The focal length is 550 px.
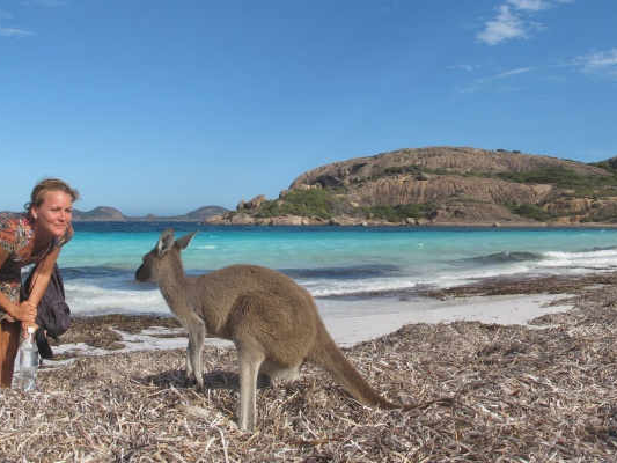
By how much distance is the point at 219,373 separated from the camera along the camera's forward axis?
4568 millimetres

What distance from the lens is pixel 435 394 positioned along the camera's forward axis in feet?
12.8

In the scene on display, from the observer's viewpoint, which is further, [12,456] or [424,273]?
[424,273]

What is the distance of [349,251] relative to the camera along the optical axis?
3529 centimetres

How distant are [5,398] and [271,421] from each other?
66.4 inches

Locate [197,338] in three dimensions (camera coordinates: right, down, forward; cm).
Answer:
(-74, 71, 366)

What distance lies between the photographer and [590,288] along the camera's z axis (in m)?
15.0

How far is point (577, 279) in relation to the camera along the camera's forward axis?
18034 mm

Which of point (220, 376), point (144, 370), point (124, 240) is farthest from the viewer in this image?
point (124, 240)

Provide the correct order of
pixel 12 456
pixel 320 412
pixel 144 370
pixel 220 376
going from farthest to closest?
1. pixel 144 370
2. pixel 220 376
3. pixel 320 412
4. pixel 12 456

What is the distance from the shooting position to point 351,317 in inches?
459

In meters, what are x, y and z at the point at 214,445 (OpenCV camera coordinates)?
(-0.52, 1.19, 3.06)

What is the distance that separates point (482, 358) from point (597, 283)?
13560 mm

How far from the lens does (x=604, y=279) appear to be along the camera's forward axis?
57.7ft

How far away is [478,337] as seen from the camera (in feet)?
22.4

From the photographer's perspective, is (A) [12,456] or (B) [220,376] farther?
(B) [220,376]

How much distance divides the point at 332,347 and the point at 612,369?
8.01 feet

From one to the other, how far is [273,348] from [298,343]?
16cm

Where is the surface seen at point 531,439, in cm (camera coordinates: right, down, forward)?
(125, 116, 303)

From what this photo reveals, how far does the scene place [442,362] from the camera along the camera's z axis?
503 centimetres

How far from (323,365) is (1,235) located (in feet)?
8.85

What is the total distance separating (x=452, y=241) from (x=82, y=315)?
4123cm
